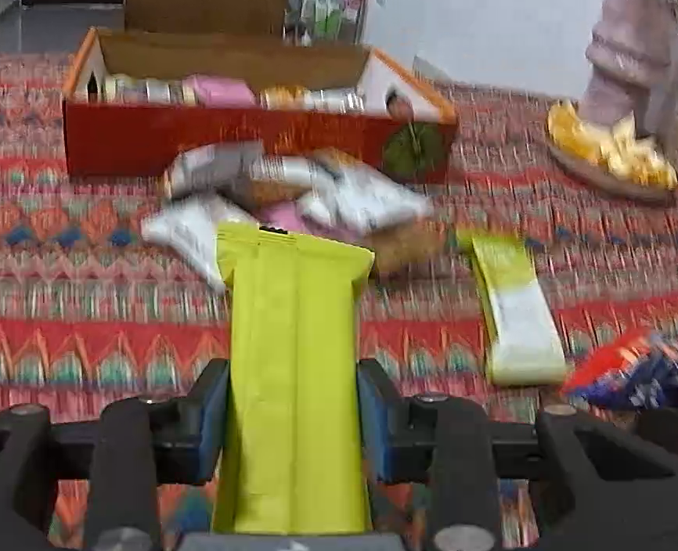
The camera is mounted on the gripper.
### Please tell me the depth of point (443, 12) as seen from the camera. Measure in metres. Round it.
1.52 m

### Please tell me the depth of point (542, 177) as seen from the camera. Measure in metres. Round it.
0.59 m

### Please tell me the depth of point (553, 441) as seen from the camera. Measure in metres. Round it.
0.09 m

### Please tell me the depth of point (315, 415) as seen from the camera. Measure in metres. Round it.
0.14 m

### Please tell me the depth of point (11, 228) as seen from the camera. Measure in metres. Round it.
0.35 m

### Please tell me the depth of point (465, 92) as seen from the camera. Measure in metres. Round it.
0.80 m

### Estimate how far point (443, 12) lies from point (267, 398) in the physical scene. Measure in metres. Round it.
1.61 m

